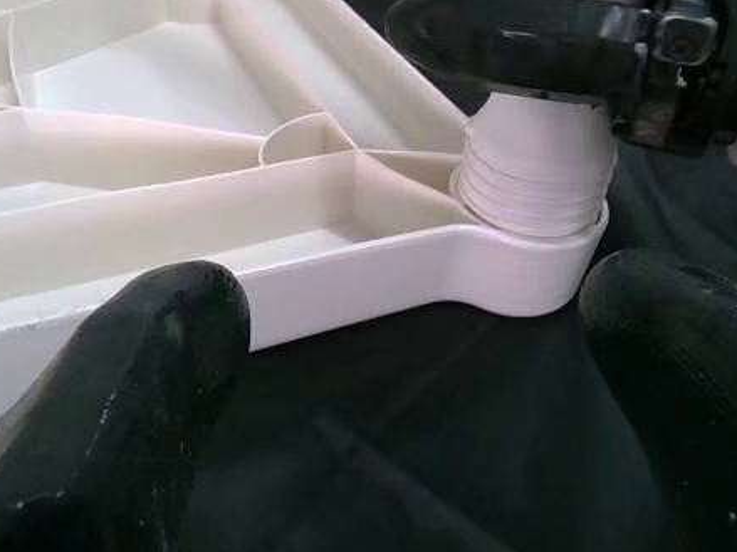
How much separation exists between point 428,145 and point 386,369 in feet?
0.299

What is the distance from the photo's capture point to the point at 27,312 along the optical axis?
7.33 inches

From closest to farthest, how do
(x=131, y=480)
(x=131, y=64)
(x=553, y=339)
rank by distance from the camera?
(x=131, y=480) → (x=553, y=339) → (x=131, y=64)

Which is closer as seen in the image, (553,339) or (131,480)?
(131,480)

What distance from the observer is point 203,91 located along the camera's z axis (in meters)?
0.286

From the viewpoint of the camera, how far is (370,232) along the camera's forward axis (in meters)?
0.223

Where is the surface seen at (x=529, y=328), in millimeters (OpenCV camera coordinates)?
(50, 16, 214)

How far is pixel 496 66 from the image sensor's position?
151 millimetres

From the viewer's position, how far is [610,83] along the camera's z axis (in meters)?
0.147

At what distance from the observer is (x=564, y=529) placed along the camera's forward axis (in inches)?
6.57

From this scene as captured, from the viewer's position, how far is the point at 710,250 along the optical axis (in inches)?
10.07

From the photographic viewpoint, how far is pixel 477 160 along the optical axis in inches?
7.68

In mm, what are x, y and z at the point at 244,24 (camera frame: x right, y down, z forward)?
(-56, -114, 303)

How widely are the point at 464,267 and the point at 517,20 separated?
80 millimetres

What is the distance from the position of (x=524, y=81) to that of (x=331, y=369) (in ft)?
0.312

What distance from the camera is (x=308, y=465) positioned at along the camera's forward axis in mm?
174

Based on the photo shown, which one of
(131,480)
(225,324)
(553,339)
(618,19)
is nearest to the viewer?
(131,480)

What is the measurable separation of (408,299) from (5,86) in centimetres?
18.9

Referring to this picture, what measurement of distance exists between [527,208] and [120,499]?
151 mm

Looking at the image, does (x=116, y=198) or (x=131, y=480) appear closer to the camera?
(x=131, y=480)

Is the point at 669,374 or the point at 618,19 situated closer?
the point at 669,374

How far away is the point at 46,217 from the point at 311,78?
0.159 m

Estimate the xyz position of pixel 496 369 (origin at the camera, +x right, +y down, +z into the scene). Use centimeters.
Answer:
(3.7, 2.7, 20.1)
